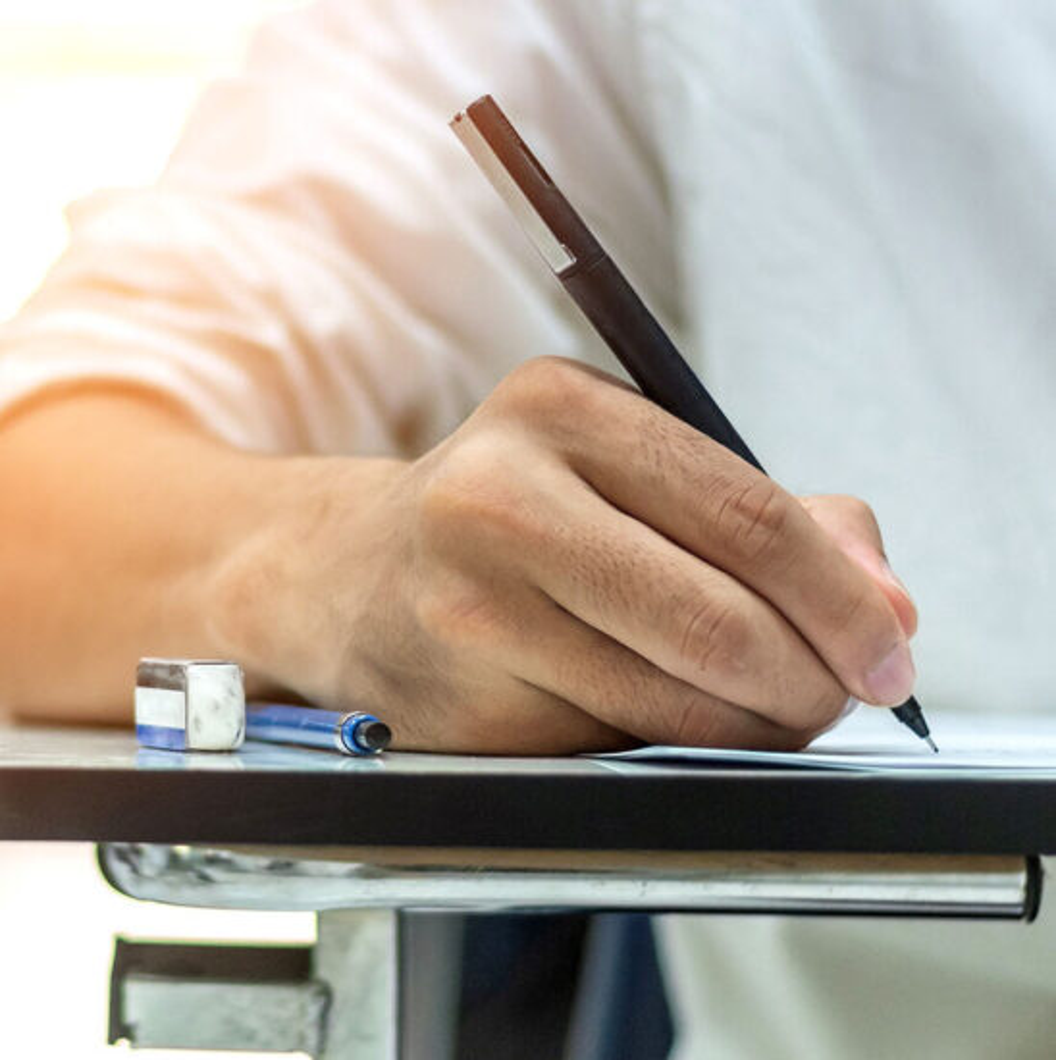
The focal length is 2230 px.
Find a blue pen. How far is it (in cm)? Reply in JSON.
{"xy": [316, 729], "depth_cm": 38.8}
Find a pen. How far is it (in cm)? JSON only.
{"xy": [602, 293], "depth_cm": 42.0}
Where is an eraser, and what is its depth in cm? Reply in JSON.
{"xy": [189, 704], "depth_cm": 37.9}
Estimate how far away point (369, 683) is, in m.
0.43
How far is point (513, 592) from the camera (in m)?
0.40
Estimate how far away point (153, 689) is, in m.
0.39
